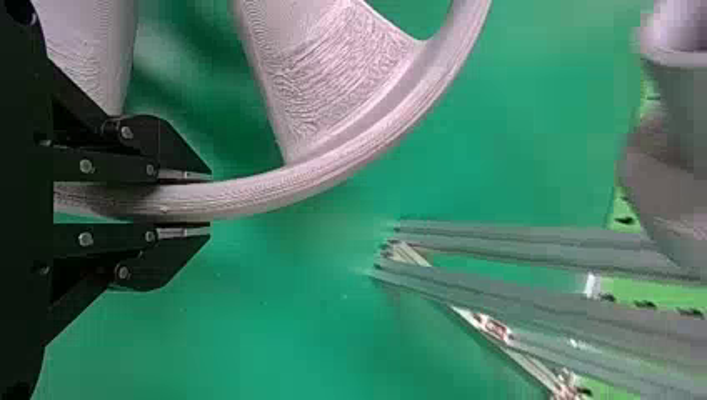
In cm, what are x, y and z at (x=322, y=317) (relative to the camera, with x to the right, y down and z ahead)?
(-2.8, 9.7, 30.5)

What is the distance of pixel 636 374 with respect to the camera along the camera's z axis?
0.953 ft

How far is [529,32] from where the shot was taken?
462mm

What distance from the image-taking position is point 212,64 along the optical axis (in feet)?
0.840

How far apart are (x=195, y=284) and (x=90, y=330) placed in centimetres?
6.3

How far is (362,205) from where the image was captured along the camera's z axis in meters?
0.326

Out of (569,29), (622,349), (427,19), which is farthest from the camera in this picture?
(569,29)

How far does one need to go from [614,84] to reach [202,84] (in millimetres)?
681

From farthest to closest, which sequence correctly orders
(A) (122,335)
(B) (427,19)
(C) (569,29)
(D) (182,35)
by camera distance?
1. (C) (569,29)
2. (B) (427,19)
3. (D) (182,35)
4. (A) (122,335)

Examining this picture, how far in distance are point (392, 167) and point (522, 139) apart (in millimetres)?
227

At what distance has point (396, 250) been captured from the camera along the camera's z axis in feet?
1.064

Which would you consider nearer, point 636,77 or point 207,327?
point 207,327

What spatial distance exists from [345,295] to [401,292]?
66mm

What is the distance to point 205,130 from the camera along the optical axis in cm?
25.6

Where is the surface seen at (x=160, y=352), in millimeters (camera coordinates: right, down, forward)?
(-128, 99, 236)

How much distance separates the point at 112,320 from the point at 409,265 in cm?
21.5

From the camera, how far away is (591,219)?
58.8 centimetres

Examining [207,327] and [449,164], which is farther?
[449,164]

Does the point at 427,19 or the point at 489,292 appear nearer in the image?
the point at 489,292

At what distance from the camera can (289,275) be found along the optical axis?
0.287 m

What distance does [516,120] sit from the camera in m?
0.461

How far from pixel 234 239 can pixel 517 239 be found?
202mm

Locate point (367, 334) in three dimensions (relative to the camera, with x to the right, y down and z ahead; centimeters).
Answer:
(1.1, 12.1, 33.2)
